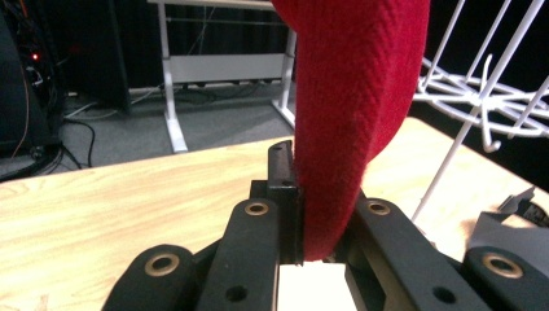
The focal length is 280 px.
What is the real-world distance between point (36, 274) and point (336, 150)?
1.110ft

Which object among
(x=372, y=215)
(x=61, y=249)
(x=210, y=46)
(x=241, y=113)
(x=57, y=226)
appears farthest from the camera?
(x=241, y=113)

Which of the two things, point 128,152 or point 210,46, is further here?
point 210,46

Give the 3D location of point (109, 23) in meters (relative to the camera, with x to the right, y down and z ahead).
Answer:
(-0.724, -0.578, 1.221)

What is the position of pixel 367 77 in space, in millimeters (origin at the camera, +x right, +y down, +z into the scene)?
(19, -16, 58)

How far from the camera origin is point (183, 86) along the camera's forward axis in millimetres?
2039

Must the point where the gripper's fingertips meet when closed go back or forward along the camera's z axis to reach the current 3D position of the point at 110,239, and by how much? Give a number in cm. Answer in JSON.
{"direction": "forward", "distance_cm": 20.1}

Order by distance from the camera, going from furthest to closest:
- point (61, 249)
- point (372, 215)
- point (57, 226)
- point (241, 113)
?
1. point (241, 113)
2. point (57, 226)
3. point (61, 249)
4. point (372, 215)

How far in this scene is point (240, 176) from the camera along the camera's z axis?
0.43 metres

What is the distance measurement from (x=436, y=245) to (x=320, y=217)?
1.171 ft

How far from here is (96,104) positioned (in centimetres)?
175.3

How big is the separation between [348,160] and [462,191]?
1.634ft

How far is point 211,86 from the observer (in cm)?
220.4

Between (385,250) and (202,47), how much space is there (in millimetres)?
1895

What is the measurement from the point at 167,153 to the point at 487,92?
4.717 feet

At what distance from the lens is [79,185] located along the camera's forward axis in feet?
1.22

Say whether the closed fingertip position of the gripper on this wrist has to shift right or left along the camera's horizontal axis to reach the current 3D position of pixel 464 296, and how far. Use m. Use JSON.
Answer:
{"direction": "right", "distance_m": 0.023}

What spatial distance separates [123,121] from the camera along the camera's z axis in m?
1.66

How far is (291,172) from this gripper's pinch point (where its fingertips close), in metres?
0.02

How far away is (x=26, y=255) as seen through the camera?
28.4 cm

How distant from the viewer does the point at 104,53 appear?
1.34 meters

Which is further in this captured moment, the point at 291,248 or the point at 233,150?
the point at 233,150

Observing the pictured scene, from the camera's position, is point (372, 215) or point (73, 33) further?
point (73, 33)

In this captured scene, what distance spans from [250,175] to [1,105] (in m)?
1.27

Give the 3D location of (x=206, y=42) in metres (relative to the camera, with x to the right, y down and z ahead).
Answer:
(-0.424, -0.709, 1.747)

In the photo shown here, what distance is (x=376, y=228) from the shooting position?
68mm

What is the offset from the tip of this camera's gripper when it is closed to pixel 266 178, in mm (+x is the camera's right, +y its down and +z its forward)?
(-23, 32, 319)
